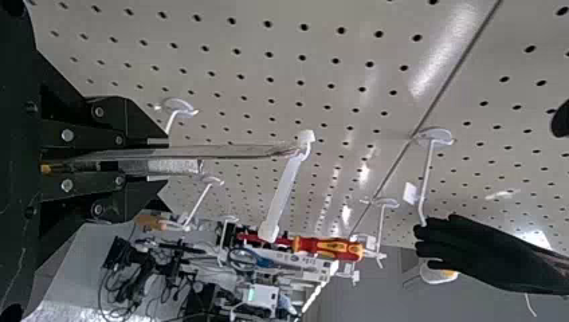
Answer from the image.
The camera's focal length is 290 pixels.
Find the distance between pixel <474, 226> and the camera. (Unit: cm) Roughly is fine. 40 centimeters.
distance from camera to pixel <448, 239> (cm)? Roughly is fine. 41 centimeters.
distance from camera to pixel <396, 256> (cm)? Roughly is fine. 347 centimeters.
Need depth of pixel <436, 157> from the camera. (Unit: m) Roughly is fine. 0.34 meters.
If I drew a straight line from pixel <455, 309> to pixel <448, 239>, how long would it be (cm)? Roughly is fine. 310 centimeters.
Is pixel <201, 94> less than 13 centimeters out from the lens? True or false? False.
